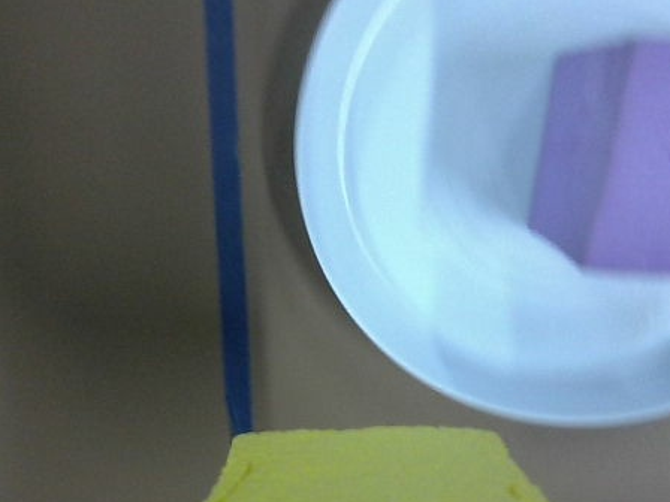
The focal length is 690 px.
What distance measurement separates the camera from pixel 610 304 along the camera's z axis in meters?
0.260

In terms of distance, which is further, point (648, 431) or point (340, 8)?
point (648, 431)

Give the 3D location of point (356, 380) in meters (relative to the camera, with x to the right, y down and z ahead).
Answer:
(0.008, 0.049, 0.262)

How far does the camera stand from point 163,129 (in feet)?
0.811

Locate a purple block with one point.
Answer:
(669,160)

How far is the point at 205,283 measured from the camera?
25.8 centimetres

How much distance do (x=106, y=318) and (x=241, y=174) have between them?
0.076 meters

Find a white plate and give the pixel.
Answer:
(533, 177)

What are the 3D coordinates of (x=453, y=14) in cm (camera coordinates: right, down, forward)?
(4.0, -8.0, 23.9)

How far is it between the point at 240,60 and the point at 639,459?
0.215 meters

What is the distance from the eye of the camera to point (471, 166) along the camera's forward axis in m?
0.249

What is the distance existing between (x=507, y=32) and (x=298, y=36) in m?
0.071

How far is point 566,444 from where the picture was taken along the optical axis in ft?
0.893

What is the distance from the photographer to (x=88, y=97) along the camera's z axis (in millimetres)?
246

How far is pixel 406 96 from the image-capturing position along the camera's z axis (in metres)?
0.245

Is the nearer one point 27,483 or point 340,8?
point 340,8

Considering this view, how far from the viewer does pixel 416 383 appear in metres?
0.265

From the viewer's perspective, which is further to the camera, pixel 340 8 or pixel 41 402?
pixel 41 402

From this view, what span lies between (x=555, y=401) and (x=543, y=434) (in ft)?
0.064
